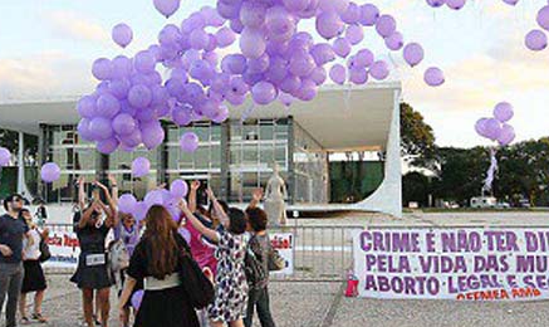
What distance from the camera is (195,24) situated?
7.13 m

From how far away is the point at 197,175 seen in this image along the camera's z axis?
113ft

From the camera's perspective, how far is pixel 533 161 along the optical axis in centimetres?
5643

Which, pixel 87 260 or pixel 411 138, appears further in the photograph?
pixel 411 138

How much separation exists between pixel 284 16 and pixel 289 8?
0.11m

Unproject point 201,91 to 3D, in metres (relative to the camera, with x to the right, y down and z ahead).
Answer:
(-0.83, -0.82, 7.06)

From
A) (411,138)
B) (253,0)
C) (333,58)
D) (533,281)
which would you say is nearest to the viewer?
(253,0)

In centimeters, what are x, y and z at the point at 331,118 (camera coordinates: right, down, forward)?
(314, -251, 3561)

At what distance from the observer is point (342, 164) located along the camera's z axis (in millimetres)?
58813

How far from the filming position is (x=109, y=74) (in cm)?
674

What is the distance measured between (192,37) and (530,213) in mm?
40352

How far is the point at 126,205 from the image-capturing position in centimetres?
655

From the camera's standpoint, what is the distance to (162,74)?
718cm

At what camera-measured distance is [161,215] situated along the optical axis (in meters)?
4.52

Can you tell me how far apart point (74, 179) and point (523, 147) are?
127ft

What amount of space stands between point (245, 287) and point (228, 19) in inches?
107

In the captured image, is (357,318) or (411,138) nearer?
(357,318)

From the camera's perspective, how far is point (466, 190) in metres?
62.8

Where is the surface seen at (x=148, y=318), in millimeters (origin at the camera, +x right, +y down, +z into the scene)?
(-883, 1089, 4366)

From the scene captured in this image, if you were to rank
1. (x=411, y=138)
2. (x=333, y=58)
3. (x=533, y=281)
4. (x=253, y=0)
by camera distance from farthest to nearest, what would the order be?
(x=411, y=138), (x=533, y=281), (x=333, y=58), (x=253, y=0)

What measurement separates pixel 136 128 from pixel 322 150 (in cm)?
4542

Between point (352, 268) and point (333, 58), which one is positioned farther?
point (352, 268)

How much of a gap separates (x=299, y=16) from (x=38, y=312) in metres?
4.68
